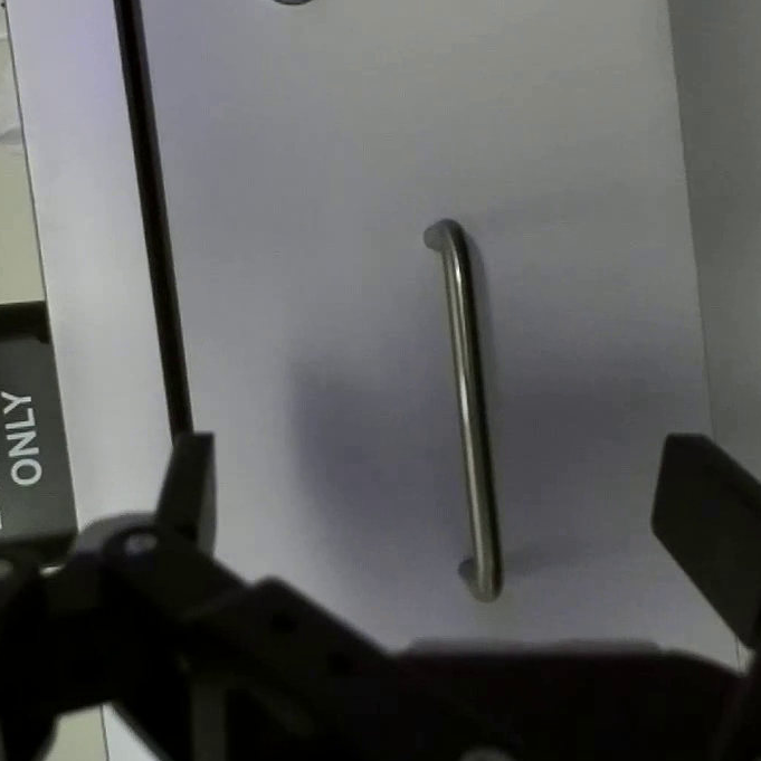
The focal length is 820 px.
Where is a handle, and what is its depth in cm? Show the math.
Pixel: (468, 399)
Opposite edges: (445, 219), (485, 601)
Size in pixels = sqrt((485 - 445)^2 + (601 - 219)^2) = 384 px
True size: about 11.2 cm
Distance from the camera = focal length * true size / size in pixels = 820 * 11.2 / 384 = 23.9 cm
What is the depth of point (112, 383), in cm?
28.6
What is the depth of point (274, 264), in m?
0.248
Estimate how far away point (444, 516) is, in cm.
25.1
